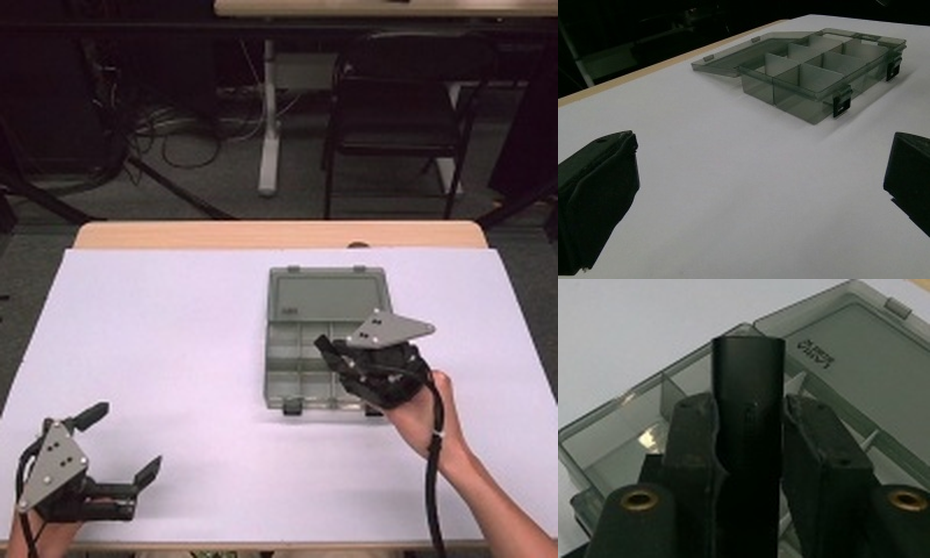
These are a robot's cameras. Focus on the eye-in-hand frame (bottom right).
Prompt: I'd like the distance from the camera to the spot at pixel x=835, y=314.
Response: 32.2 centimeters

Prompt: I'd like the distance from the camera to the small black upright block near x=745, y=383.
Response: 9.0 centimeters

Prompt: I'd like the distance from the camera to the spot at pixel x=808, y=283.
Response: 36.2 centimeters

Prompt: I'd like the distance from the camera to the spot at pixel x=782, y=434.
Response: 9.3 centimeters

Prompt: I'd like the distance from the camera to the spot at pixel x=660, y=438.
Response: 25.0 centimeters

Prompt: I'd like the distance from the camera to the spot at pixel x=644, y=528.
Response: 6.1 centimeters

